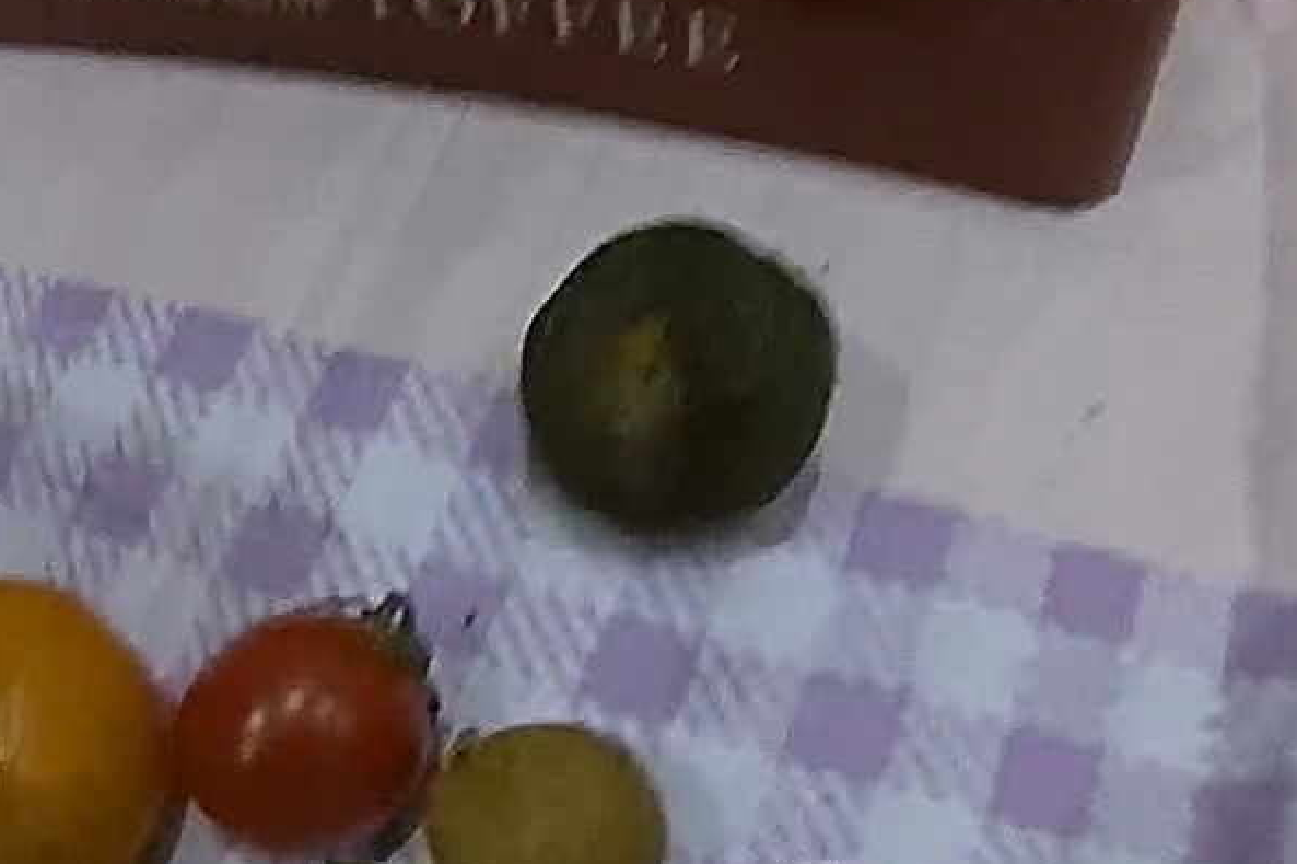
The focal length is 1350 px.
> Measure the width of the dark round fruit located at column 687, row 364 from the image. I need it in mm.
38 mm
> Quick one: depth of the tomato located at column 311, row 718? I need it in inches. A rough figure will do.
6 in
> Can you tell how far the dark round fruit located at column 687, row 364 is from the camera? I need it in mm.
155 mm
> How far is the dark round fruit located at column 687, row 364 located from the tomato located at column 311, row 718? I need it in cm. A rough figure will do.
6 cm
